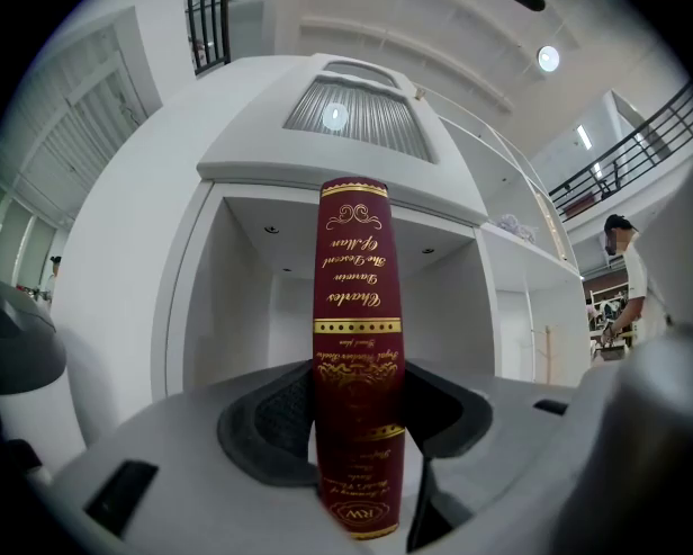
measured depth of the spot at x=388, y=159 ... 14.1 centimeters
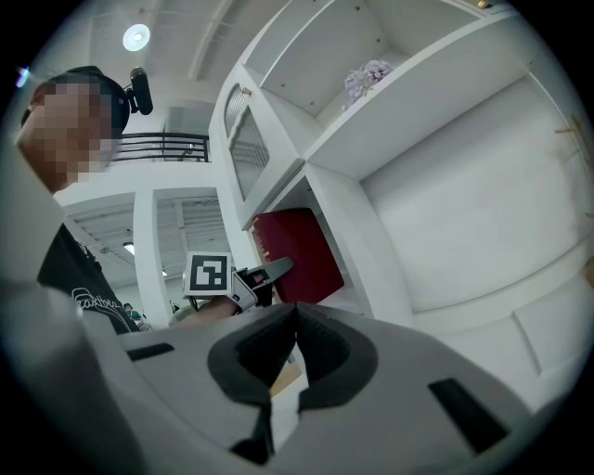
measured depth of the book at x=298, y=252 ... 29.8 centimeters
